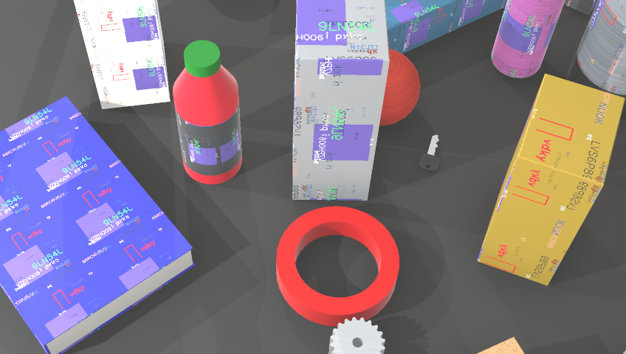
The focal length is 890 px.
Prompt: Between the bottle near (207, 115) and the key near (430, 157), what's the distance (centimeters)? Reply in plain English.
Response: roughly 23.6 cm

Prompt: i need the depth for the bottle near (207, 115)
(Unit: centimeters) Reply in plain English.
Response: That's 75.9 cm.

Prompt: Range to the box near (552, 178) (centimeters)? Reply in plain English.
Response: It's 67.8 cm away.

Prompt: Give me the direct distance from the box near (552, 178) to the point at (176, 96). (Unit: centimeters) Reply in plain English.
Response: That's roughly 32.1 cm.

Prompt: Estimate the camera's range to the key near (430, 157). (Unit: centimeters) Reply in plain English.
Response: Maybe 87.1 cm.

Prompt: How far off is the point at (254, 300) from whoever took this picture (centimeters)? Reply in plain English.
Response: It's roughly 78.2 cm from the lens.

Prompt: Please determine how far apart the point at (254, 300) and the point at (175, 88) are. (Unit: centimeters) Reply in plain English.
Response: I get 19.8 cm.

